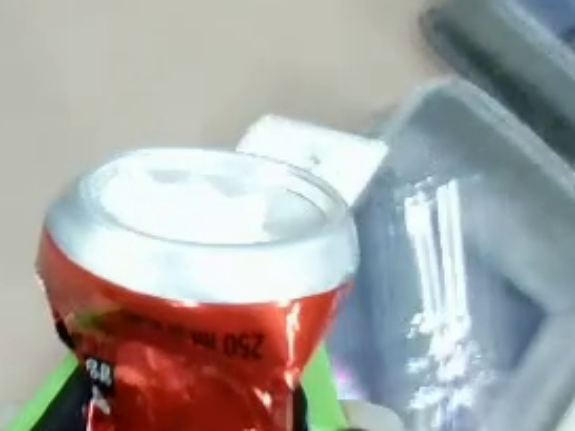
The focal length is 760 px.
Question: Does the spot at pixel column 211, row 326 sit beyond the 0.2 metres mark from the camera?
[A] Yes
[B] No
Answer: B

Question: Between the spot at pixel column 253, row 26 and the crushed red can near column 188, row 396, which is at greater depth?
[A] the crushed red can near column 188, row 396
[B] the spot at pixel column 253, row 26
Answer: B

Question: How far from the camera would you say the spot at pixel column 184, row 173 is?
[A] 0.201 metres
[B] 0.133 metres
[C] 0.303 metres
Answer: B

